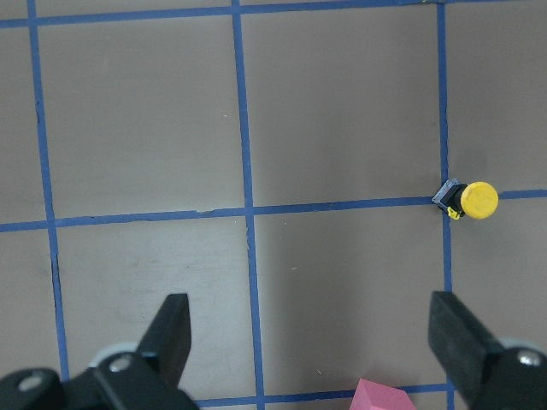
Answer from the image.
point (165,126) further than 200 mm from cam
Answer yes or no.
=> Yes.
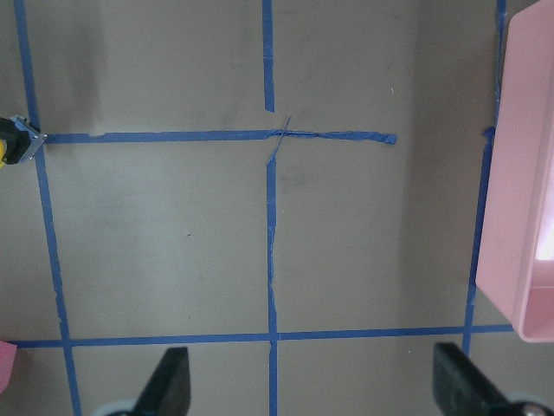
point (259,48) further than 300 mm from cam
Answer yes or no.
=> Yes.
